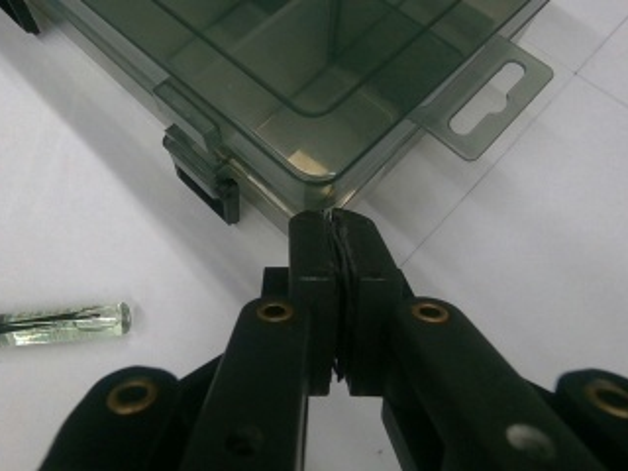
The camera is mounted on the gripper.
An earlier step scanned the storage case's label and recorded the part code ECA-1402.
Please tell me whether point (x=38, y=183) or point (x=601, y=75) is farther from the camera.
=> Point (x=601, y=75).
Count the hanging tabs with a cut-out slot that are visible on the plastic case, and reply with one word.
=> One
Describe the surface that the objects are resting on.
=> The objects are resting on a plain white surface with a few thin lines on it.
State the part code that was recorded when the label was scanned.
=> The recorded part code was ECA-1402.
Estimate the true distance between point (x=30, y=316) and point (x=216, y=189).
=> Approx. 71 millimeters.
how far away is the box at (x=301, y=89) from point (x=601, y=75)
=> Approx. 117 millimeters.
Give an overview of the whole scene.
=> A black gripper with its jaws together points toward the corner of a translucent grey plastic case with a clear lid. To the left, part of a shiny, clear-ended cylindrical object is visible. Everything is on a white surface.
Where along the depth axis is the box at (x=301, y=89), counting from the camera?
=> Approx. 161 millimeters.
